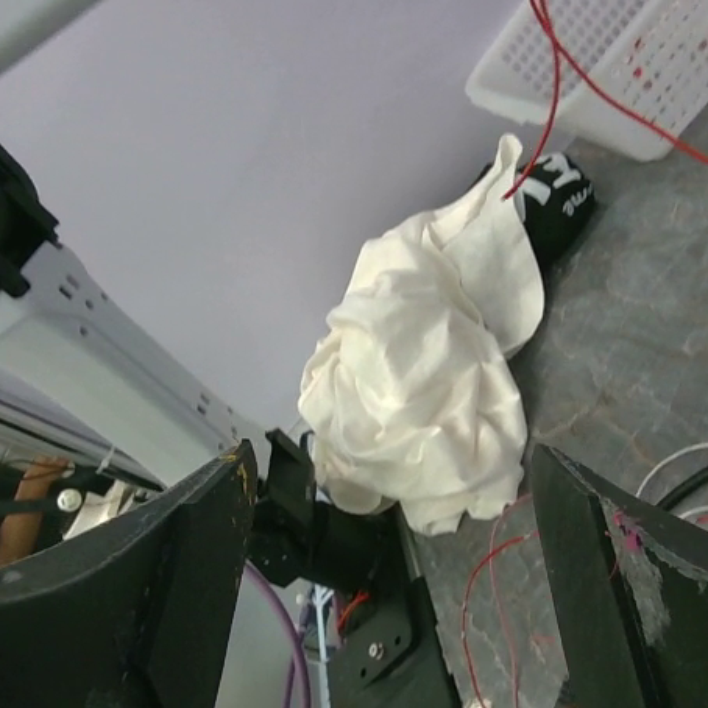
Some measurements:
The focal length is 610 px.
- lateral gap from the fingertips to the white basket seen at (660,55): 0.176 meters right
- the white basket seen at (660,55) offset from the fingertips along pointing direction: 0.342 meters
